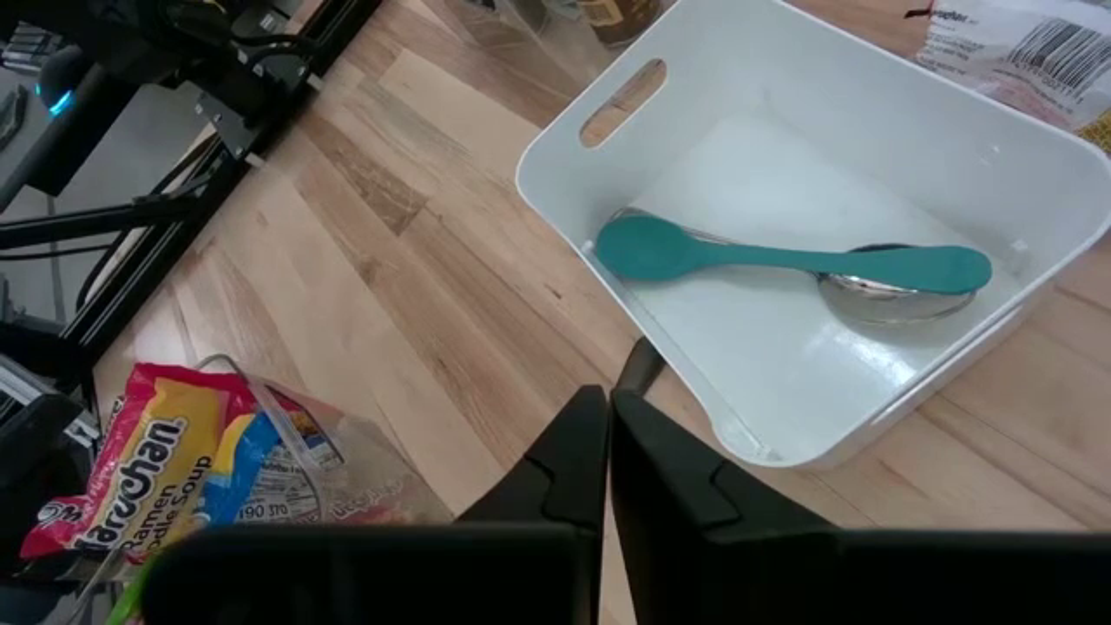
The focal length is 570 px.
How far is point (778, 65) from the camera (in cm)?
27.4
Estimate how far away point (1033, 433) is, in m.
0.209
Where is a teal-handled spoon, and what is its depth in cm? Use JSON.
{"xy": [783, 263], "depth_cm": 25.9}
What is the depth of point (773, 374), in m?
0.262
